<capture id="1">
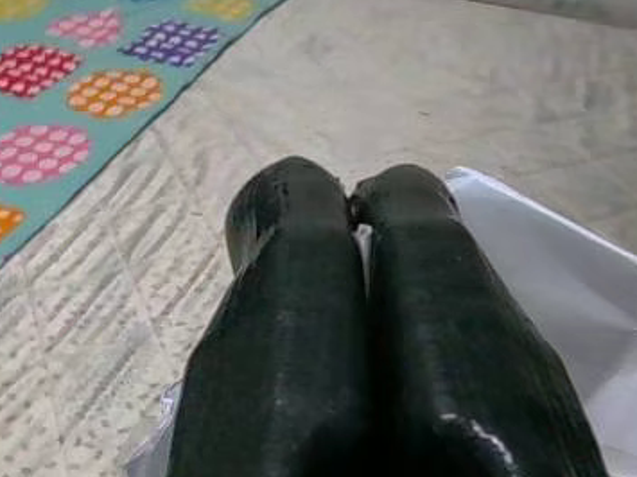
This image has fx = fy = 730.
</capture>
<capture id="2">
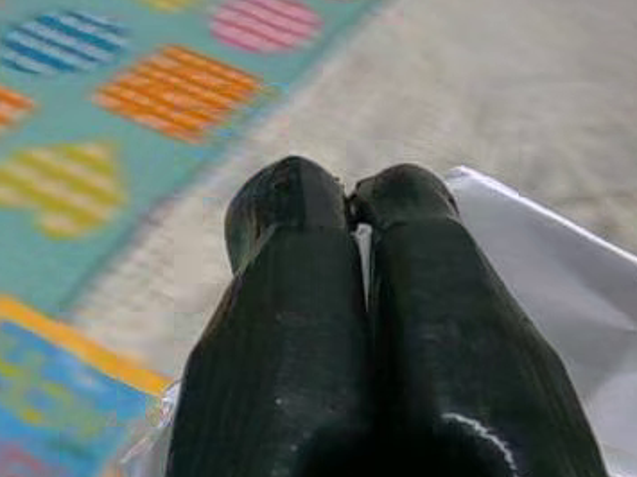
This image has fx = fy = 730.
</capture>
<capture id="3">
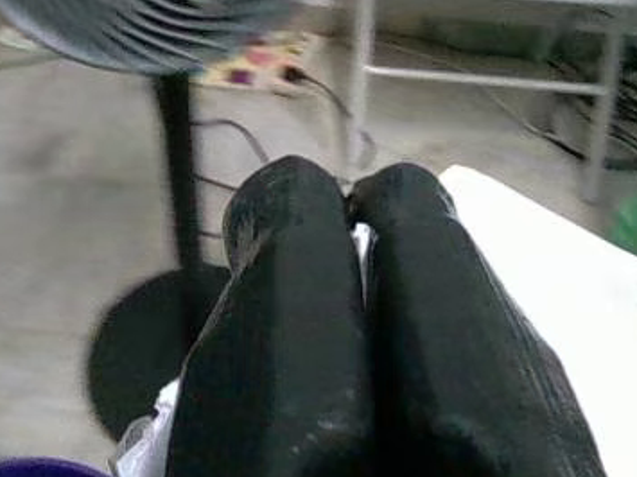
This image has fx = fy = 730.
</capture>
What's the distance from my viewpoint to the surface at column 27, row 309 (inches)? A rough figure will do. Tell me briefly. Close to 38 inches.
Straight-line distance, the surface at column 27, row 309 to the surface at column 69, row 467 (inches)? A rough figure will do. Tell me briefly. Roughly 18 inches.
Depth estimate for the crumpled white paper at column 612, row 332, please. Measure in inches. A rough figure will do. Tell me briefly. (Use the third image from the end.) Somewhere near 5 inches.
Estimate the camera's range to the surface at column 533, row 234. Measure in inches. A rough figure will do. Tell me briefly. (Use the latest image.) It's 5 inches away.
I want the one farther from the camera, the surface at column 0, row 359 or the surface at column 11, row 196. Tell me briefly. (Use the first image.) The surface at column 11, row 196.
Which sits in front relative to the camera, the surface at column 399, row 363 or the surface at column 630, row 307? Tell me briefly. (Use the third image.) It looks like the surface at column 399, row 363 is nearer.
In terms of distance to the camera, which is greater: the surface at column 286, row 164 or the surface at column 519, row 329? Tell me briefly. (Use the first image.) The surface at column 286, row 164, by depth.
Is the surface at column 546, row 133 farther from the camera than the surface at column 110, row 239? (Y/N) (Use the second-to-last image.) Y.
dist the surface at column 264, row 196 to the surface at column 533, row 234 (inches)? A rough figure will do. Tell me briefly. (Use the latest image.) Around 2 inches, point to point.
